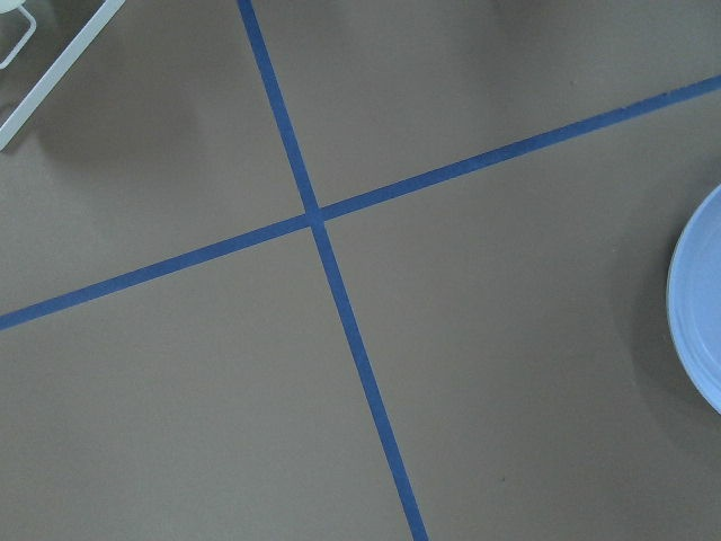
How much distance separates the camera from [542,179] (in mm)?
375

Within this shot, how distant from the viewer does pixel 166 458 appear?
37.8 cm

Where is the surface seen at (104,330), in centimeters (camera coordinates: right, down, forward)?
(-18.6, 4.1, 37.9)

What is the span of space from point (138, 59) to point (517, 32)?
276 millimetres

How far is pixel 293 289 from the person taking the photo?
1.238ft

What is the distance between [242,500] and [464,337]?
0.198m

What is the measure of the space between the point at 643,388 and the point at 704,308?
70mm

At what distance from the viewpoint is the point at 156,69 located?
0.381 metres

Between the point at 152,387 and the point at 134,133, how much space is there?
184 millimetres

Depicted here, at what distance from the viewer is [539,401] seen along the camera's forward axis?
1.227 ft

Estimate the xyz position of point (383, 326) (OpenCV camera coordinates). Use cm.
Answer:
(1.6, 3.8, 37.6)

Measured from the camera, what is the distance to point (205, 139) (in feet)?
1.245

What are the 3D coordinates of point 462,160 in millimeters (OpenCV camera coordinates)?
(73, -81, 376)

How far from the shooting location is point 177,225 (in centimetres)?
37.9

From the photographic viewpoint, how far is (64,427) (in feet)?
1.244

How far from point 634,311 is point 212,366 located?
30.5 cm

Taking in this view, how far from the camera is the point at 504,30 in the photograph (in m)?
0.376

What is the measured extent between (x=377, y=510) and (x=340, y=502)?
2.7 centimetres
